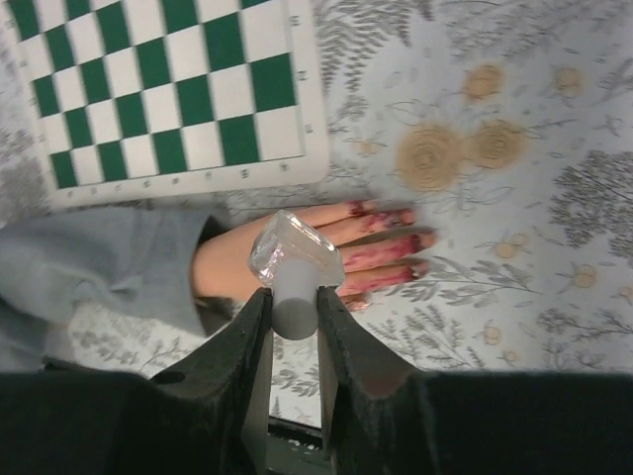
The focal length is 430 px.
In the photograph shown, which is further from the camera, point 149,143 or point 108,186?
point 108,186

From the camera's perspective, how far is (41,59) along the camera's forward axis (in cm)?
41.0

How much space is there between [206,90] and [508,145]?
0.23 m

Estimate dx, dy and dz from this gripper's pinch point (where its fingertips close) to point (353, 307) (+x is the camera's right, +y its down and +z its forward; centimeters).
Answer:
(3.5, 3.2, 17.4)

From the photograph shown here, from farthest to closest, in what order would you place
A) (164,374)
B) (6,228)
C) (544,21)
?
1. (6,228)
2. (544,21)
3. (164,374)

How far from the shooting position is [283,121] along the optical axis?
322 mm

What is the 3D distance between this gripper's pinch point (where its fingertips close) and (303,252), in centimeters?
1.8

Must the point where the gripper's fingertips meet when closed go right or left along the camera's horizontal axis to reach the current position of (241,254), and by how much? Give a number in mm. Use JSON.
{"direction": "left", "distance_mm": 49}

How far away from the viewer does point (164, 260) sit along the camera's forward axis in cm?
33.5

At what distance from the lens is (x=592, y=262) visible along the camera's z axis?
26.5cm

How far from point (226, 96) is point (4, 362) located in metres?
0.38

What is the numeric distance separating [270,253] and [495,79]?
188mm

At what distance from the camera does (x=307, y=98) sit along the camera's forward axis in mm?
310

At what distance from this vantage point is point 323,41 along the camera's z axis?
296 mm

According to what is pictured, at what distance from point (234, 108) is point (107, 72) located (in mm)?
140

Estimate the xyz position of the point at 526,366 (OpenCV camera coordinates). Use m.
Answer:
(0.143, 0.088, 0.296)

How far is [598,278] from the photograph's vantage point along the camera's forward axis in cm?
26.5

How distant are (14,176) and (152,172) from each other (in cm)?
21.5

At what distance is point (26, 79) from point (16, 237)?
0.16 meters

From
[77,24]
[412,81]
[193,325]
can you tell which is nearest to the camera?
[412,81]

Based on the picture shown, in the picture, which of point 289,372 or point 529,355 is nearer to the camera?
point 529,355

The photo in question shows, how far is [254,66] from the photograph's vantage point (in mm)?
321

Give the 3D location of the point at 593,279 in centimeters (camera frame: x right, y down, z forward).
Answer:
(17.0, 2.6, 26.7)

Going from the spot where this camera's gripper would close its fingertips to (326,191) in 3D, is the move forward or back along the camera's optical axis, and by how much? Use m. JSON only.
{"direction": "forward", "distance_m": 0.174}

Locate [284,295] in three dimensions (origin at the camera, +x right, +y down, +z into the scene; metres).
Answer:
(-0.010, 0.018, 0.133)

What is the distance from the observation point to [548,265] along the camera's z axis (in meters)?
0.28

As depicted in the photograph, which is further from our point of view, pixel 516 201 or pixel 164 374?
pixel 516 201
